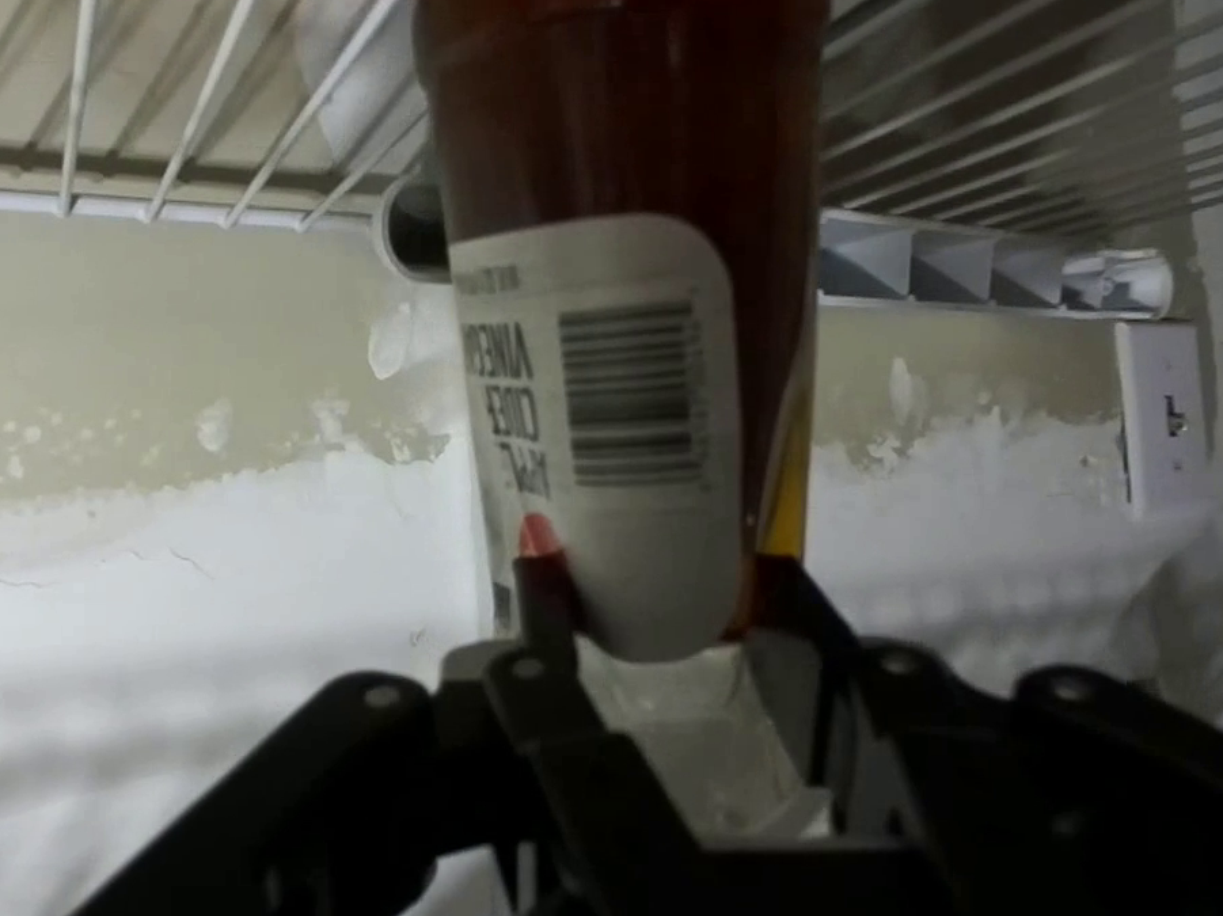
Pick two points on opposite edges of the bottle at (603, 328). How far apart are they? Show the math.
True size ≈ 5.5 cm
Endpoints: (460, 328), (811, 328)
Apparent size = 811 − 460 = 351 px
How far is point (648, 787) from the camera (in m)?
0.10
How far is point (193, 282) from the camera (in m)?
0.35
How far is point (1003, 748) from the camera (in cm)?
10.1
